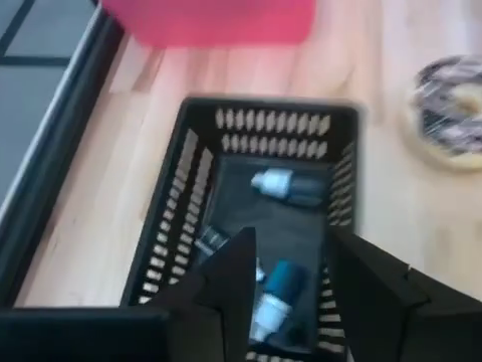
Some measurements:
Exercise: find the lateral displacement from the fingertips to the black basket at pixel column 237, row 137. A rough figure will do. left 3cm
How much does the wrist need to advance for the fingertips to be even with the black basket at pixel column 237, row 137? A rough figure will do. 13cm
